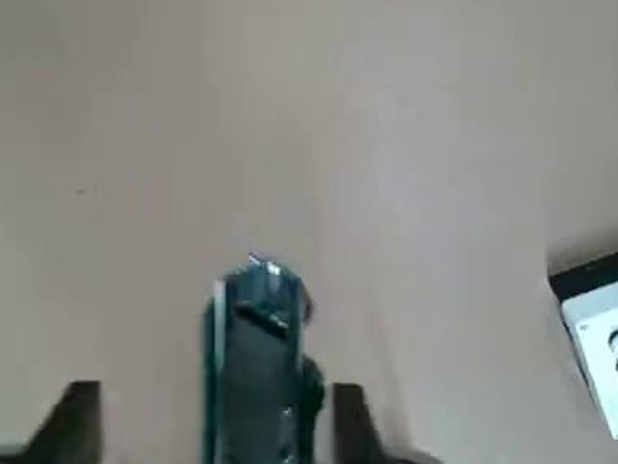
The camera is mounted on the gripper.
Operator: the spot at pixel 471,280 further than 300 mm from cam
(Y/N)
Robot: Y
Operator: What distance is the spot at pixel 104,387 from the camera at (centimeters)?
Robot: About 66.4 cm from the camera.
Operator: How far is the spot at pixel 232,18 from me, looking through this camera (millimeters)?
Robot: Estimated at 465 mm.
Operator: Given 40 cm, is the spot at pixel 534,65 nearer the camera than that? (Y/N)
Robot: N
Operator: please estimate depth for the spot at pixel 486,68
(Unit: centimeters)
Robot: Maybe 49.8 cm.
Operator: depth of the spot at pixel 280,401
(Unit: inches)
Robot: 7.2 in from the camera.
